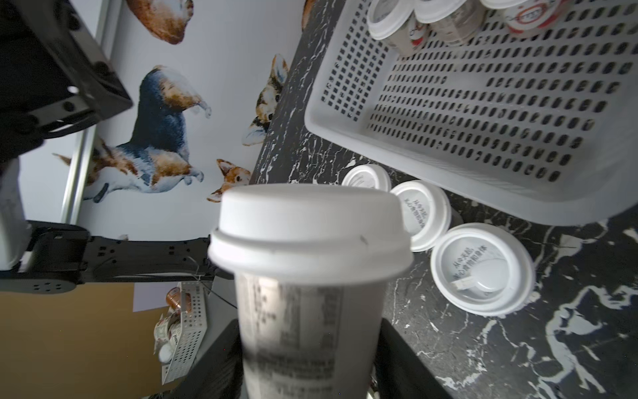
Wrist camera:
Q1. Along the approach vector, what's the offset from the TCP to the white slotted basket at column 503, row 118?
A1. Approx. 8.0 in.

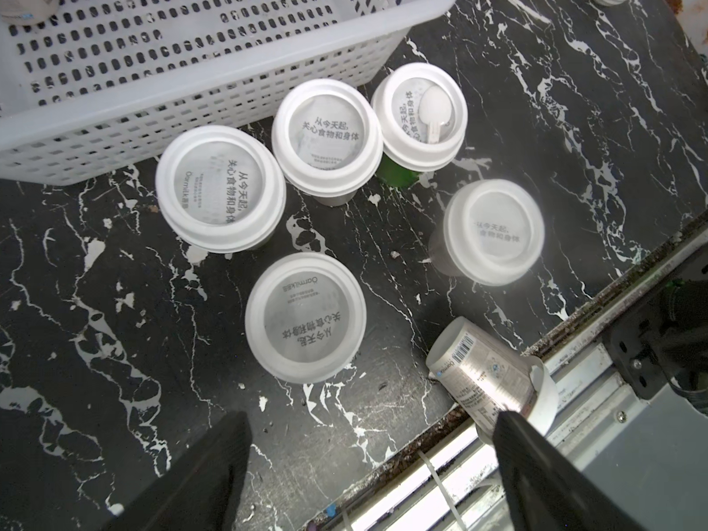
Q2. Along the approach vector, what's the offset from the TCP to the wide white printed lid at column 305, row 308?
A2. Approx. 3.3 in.

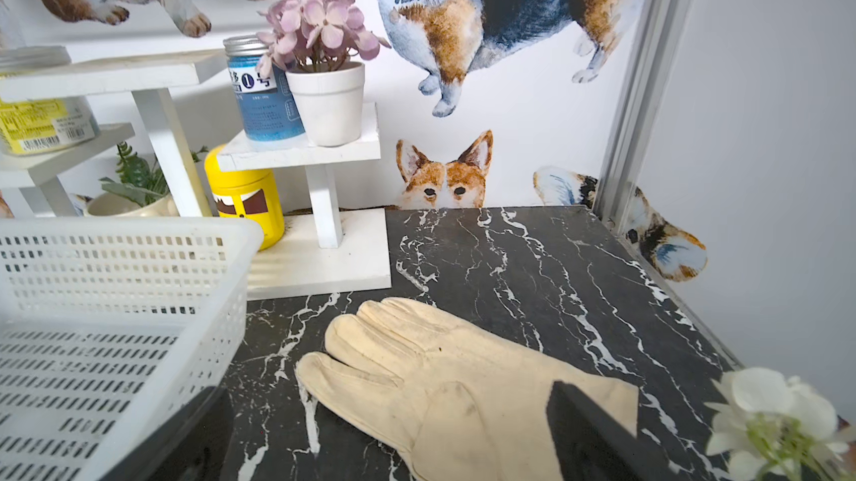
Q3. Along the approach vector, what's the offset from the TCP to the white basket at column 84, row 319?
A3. Approx. 8.1 in.

